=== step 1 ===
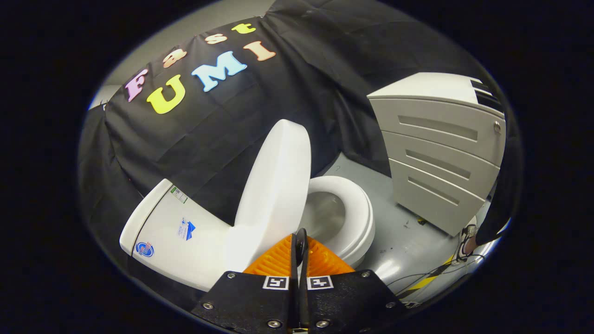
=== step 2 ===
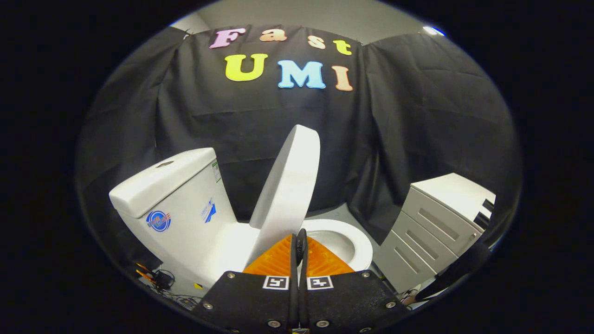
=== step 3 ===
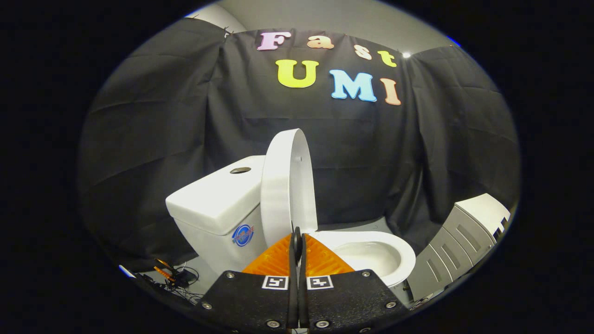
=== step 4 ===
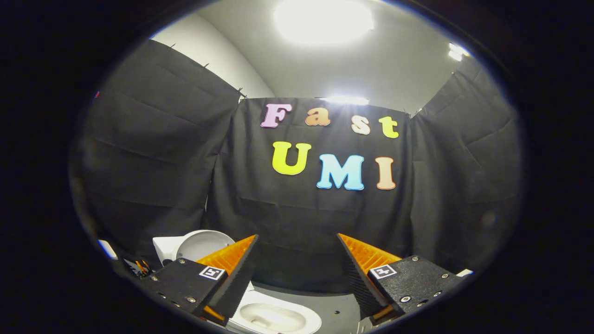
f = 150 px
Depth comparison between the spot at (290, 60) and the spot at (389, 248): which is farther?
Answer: the spot at (290, 60)
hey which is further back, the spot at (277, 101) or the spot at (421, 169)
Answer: the spot at (277, 101)
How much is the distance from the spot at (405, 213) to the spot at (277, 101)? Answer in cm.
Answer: 167.2cm
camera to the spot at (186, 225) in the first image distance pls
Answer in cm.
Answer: 27.9cm
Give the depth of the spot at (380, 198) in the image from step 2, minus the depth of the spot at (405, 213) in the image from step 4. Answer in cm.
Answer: 17.5cm
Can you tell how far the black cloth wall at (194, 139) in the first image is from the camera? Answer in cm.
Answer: 77.1cm
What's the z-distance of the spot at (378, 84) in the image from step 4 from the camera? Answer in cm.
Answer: 199.8cm
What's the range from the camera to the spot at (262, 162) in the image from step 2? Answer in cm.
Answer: 97.4cm
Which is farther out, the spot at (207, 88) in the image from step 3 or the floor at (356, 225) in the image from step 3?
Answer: the floor at (356, 225) in the image from step 3
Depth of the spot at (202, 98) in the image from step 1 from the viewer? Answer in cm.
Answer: 72.3cm
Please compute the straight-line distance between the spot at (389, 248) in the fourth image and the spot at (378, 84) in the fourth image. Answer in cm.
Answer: 281.1cm
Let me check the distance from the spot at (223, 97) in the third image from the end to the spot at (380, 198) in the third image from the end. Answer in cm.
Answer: 140.2cm
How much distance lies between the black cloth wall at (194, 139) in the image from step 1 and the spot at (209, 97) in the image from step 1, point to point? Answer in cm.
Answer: 34.2cm
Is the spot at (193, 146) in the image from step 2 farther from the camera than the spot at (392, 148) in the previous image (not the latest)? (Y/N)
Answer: N
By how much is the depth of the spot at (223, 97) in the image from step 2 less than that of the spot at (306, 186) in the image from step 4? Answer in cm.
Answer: 32.3cm
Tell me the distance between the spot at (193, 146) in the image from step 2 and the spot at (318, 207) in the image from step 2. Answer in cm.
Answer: 111.3cm
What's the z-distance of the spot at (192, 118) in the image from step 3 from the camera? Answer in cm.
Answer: 71.2cm
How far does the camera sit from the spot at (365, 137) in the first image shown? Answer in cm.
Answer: 99.8cm
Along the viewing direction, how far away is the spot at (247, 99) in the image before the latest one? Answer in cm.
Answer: 86.0cm
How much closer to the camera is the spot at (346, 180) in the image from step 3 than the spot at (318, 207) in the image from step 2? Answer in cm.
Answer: 20.4cm
